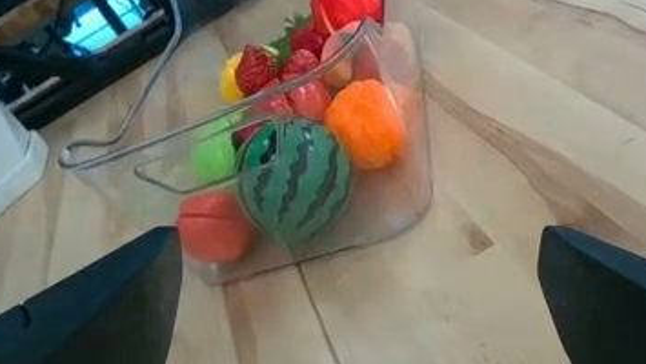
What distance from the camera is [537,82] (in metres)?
0.336

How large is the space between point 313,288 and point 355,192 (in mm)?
66

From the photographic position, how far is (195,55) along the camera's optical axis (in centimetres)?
64.1

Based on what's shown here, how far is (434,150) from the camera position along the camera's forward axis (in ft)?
1.108

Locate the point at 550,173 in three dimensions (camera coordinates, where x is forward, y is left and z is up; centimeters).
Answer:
(28.3, -10.9, 0.4)

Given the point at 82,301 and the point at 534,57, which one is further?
the point at 534,57

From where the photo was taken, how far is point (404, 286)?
275 mm

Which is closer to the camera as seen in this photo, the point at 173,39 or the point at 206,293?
the point at 206,293

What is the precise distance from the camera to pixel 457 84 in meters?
0.371

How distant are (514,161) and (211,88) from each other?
331 mm

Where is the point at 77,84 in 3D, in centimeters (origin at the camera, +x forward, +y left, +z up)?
(70.8, 29.6, 11.8)

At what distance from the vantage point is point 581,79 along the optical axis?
1.054 ft

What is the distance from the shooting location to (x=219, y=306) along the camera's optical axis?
0.325 m

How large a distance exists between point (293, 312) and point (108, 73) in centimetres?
51.7

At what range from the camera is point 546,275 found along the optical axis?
0.354ft

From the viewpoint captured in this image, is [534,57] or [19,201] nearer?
[534,57]

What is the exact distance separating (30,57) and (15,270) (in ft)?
0.998

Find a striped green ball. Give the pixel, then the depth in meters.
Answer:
(293, 175), 0.287 meters
